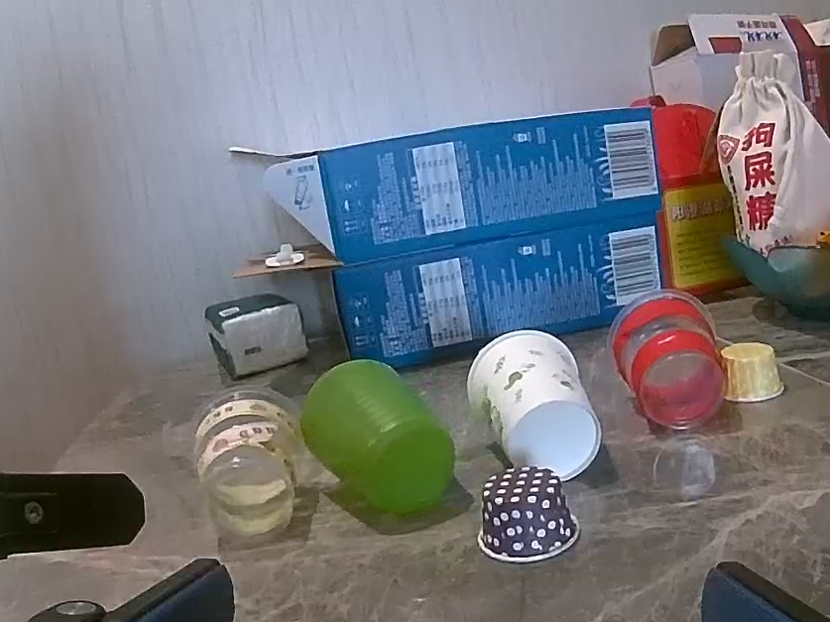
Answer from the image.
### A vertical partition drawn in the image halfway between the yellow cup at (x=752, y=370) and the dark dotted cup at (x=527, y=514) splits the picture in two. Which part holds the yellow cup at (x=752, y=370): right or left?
right

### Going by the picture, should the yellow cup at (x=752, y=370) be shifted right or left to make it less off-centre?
left

